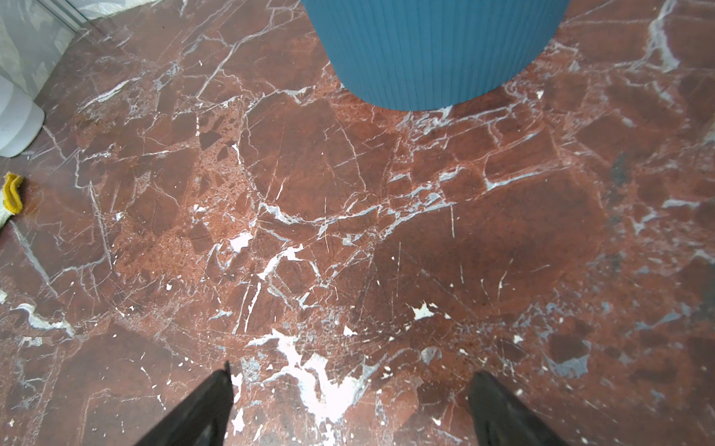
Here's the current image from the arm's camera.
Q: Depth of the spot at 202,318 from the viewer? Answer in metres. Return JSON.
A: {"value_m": 0.211}
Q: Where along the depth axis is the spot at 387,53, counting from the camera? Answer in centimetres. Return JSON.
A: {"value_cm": 17.6}
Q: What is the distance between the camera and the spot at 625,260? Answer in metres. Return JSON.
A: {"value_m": 0.151}
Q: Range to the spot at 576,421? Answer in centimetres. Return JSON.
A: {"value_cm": 13.3}
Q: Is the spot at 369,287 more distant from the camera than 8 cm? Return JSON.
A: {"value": true}
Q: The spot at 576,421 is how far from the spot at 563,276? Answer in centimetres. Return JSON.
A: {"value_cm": 6.7}
